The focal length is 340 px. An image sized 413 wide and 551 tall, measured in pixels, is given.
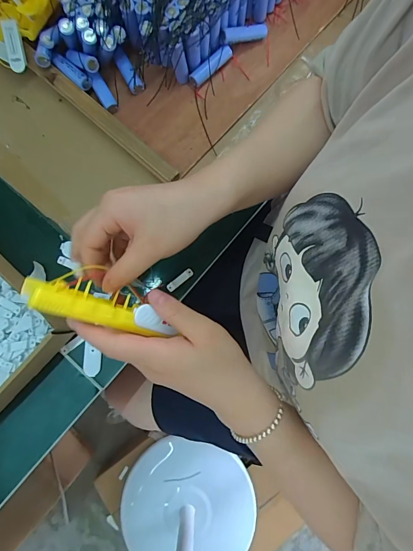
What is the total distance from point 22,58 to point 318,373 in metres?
0.490

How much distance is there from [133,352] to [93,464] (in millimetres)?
1005

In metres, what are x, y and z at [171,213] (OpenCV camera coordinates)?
(-0.028, -0.049, 0.263)

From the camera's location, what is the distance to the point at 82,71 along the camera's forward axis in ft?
1.356

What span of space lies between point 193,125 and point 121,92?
108 mm

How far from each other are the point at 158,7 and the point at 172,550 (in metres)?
1.160

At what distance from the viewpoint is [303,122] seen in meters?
0.326

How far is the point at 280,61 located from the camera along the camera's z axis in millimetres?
459

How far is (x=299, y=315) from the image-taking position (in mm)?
271

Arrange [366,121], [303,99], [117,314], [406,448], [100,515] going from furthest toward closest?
[100,515]
[303,99]
[117,314]
[366,121]
[406,448]

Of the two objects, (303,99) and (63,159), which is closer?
(303,99)

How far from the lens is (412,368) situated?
0.610ft

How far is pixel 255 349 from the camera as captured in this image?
1.488 ft

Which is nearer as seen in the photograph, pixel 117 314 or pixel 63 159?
pixel 117 314

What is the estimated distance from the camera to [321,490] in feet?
1.011

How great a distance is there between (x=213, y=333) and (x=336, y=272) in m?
0.109

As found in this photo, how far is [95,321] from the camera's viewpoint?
260mm

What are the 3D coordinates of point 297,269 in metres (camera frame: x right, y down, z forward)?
(0.073, -0.005, 0.274)

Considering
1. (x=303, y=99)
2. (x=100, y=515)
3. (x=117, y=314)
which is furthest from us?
(x=100, y=515)

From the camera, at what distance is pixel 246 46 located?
446 millimetres

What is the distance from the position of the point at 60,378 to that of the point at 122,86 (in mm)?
381

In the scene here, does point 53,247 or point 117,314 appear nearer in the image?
point 117,314

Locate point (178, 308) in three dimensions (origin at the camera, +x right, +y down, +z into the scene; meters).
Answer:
(-0.024, 0.027, 0.281)
